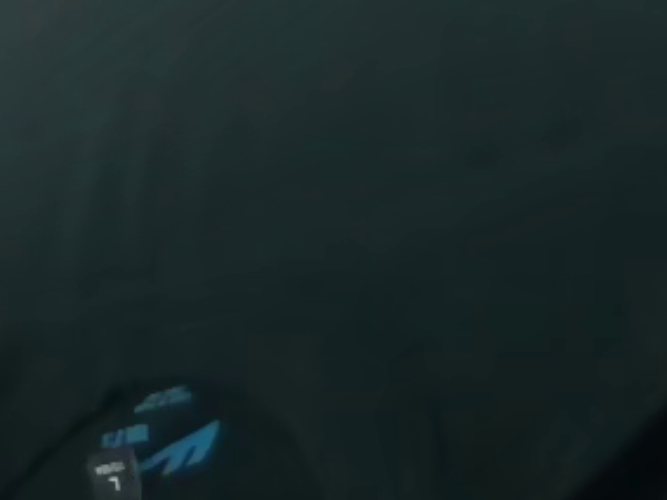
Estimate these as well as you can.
The neck label at (x=163, y=449) and the spot at pixel (x=208, y=5) sit about seventeen centimetres from each other.
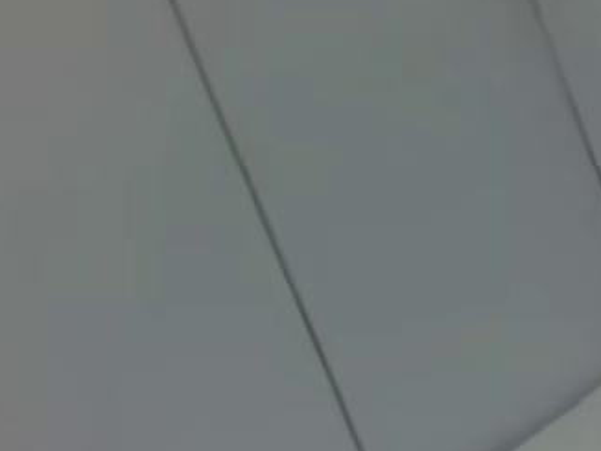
The spot at pixel (x=334, y=280) and the spot at pixel (x=410, y=258) sit about eight centimetres from each other.
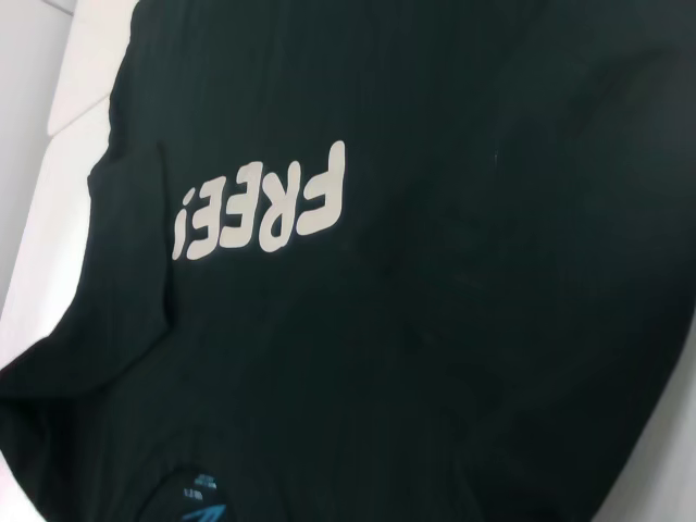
The spot at pixel (x=59, y=262) and the shirt at (x=457, y=326) sit about fifty centimetres from each other.
